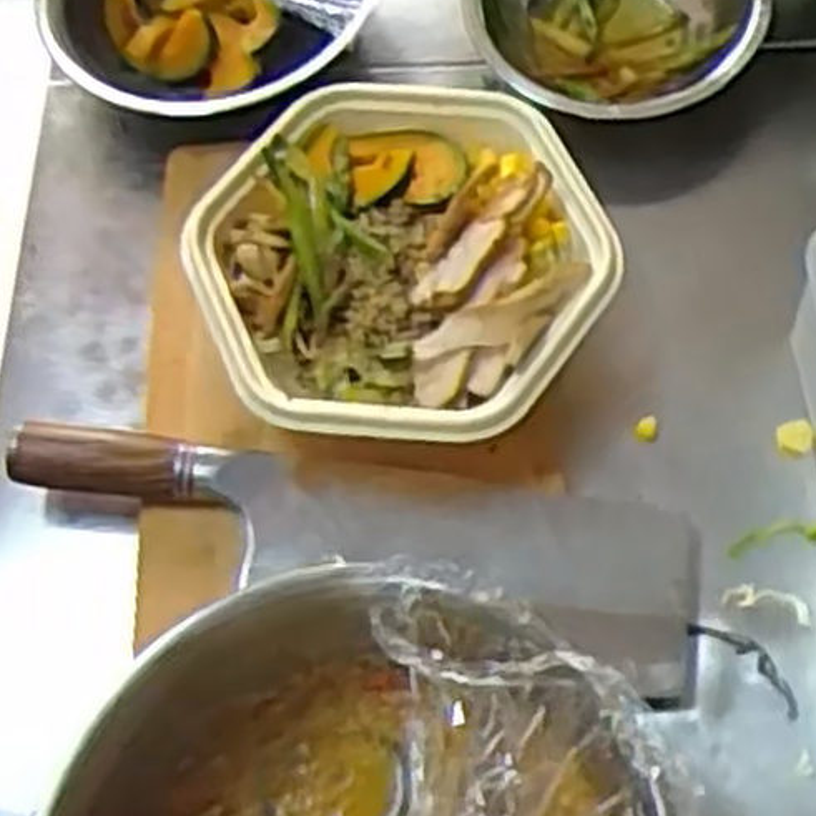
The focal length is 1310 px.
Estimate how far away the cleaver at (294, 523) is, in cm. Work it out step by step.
Edge pixels: (17, 431), (697, 624)
True size ~ 32.7 cm
Size in pixels = sqrt((697 - 17)**2 + (624 - 431)**2) = 707 px
Depth = focal length * true size / size in pixels = 1310 * 32.7 / 707 = 60.6 cm
